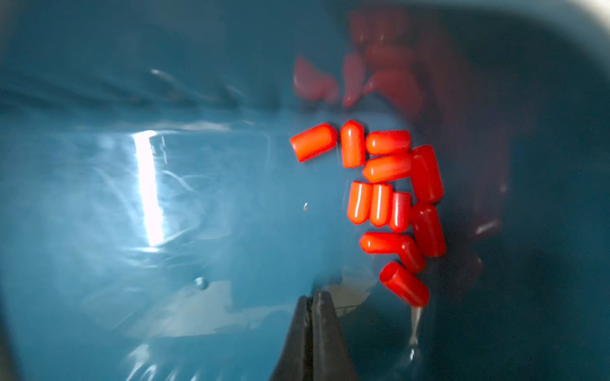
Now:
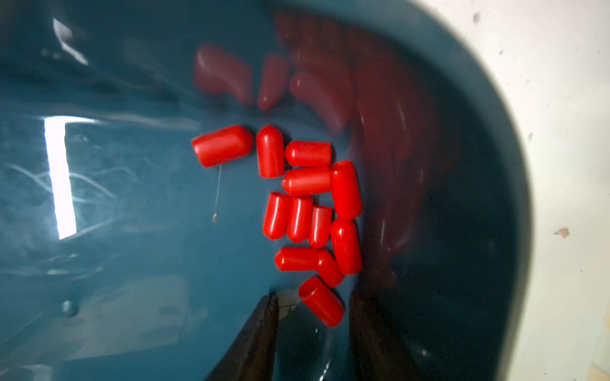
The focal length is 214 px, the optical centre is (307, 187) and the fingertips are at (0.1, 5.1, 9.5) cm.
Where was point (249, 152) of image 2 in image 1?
[334, 145]
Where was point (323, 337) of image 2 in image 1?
[408, 319]
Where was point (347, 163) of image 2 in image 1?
[426, 147]
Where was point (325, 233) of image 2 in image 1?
[405, 217]
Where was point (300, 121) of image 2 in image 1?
[376, 113]
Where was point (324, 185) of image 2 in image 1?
[404, 170]
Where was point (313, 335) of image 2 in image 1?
[394, 317]
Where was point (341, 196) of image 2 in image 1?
[421, 179]
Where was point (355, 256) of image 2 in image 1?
[438, 239]
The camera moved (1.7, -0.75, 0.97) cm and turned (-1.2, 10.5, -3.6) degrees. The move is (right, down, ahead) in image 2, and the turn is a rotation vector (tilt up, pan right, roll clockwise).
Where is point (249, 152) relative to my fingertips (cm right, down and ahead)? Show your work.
Match in image 1: (334, 145)
Lens distortion: small
Without the rotation = (334, 145) rotated by (1.2, -10.5, 3.6) degrees = (297, 141)
Shift in x = 297 - 249 = 48 px
Pixels from centre = 297 - 307 = -10 px
Depth = (focal length · move right - pixels from centre · move ahead) / shift = (214 · 1.7 - (-10) · 0.97) / 48 = (363.8 - (-9.7)) / 48 = 373.5 / 48 = 7.8 cm
Right of the camera = (x - centre x) · depth / focal length = (249 - 307) · 7.8 / 214 = -2.1 cm
Down from the camera = (y - centre y) · depth / focal length = (152 - 187) · 7.8 / 214 = -1.3 cm
From the fingertips = (right, down, depth) - fingertips = (-2.1, -1.3, 7.8) - (0.1, 5.1, 9.5) = (-2.2, -6.4, -1.7) cm
Would closing now pinch that exact spot? no
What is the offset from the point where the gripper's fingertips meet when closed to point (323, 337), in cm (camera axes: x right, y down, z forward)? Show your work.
Match in image 1: (408, 319)
Lens distortion: small
Without the rotation = (408, 319) rotated by (1.2, -10.5, 3.6) degrees = (355, 310)
Shift in x = 355 - 323 = 32 px
Pixels from centre = 355 - 307 = 48 px
Depth = (focal length · move right - pixels from centre · move ahead) / shift = (214 · 1.7 - 48 · 0.97) / 32 = (363.8 - 46.56) / 32 = 317.24 / 32 = 9.9 cm
Right of the camera ≈ 0.7 cm
Down from the camera ≈ 6.5 cm
From the fingertips = (right, down, depth) - fingertips = (0.7, 6.5, 9.9) - (0.1, 5.1, 9.5) = (0.6, 1.4, 0.4) cm
Would closing now pinch that exact spot? maybe
